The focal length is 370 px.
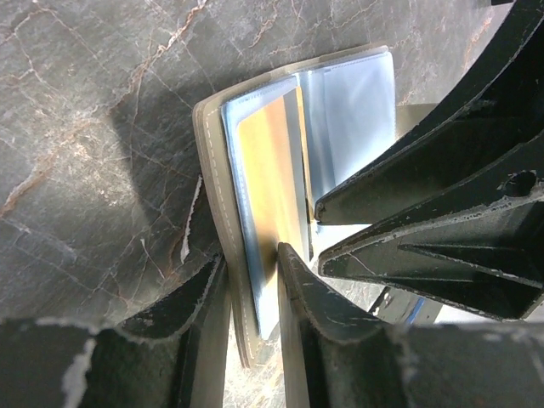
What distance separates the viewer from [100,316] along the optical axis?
122 millimetres

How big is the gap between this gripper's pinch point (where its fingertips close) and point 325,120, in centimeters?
7.7

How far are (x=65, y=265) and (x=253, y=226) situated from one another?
0.06 m

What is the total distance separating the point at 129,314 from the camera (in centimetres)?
13.0

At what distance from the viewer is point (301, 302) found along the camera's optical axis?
0.285ft

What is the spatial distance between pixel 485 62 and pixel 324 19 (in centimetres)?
7.7

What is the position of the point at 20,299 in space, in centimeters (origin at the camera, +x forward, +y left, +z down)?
(10.3, 7.3, 2.8)

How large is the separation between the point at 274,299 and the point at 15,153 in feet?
0.35

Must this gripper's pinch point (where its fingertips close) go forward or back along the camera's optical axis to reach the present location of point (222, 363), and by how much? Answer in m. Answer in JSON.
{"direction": "back", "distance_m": 0.041}

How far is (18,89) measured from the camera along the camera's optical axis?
0.309ft

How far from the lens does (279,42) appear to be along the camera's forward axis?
0.16m

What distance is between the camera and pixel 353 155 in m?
0.20

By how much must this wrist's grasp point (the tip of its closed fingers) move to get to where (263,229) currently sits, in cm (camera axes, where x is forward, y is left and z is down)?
(-0.6, -0.4, -0.9)

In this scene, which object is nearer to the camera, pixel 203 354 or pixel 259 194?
pixel 203 354

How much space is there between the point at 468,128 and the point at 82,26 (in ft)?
0.46

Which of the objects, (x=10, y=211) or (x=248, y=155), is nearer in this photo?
(x=10, y=211)

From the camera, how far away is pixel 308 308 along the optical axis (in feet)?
0.27

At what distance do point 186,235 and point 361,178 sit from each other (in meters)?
0.08

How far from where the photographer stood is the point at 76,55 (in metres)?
0.10

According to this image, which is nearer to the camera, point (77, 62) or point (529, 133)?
point (77, 62)

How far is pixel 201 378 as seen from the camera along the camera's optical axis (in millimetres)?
69

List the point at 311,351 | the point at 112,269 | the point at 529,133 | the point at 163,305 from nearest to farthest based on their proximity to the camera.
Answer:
the point at 311,351 → the point at 163,305 → the point at 112,269 → the point at 529,133

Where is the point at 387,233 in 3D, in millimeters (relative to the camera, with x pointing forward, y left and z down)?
(138, -43, 11)

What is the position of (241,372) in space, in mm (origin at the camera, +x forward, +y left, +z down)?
(181, 15, 84)

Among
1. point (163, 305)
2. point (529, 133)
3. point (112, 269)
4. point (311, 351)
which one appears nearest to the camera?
point (311, 351)

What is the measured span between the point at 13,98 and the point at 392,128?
0.645 ft

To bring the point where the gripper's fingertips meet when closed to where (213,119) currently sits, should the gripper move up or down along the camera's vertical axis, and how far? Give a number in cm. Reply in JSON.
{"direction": "up", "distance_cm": 4.6}
